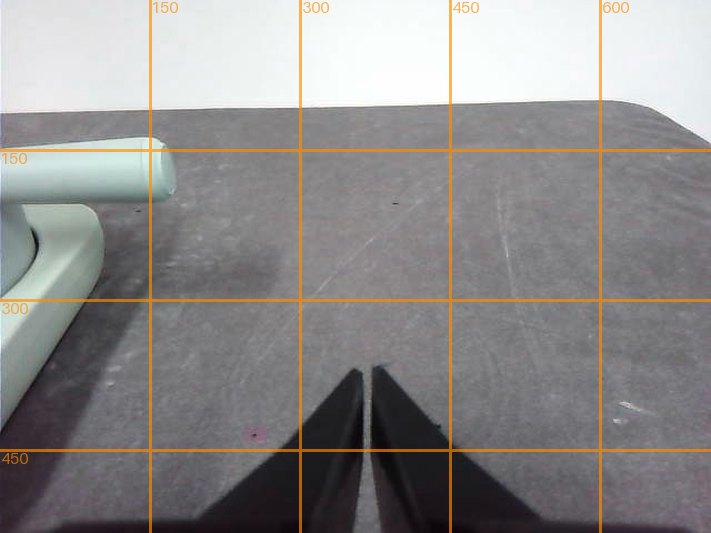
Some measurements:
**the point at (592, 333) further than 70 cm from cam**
Nope.

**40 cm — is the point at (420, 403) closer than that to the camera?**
Yep.

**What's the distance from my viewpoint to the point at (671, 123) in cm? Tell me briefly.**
63.9 cm from the camera.

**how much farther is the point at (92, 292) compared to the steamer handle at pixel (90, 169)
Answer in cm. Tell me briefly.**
The point at (92, 292) is 11.2 cm farther back.

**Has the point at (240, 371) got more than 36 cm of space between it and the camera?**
Nope.

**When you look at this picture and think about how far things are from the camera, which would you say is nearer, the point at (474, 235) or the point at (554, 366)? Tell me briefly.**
The nearer one is the point at (554, 366).

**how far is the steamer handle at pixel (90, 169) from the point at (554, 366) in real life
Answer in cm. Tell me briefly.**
Looks like 26.0 cm.

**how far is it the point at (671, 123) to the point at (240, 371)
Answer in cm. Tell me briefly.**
~62.9 cm

